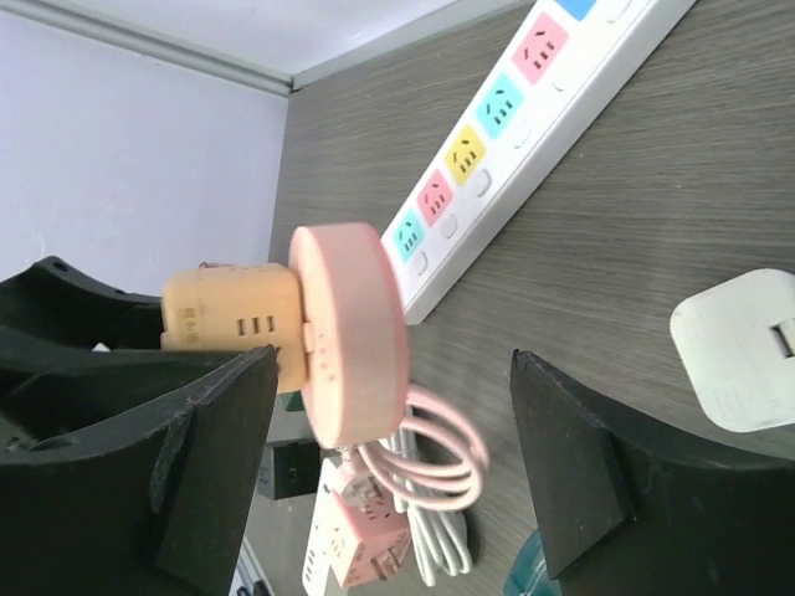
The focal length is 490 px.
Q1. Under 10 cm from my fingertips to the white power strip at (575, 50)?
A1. no

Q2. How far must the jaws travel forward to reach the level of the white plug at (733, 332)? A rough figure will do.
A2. 5 cm

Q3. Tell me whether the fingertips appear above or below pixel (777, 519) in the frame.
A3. above

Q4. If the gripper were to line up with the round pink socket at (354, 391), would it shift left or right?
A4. left

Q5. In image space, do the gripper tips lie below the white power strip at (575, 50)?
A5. yes

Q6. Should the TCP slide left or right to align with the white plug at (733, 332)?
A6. right

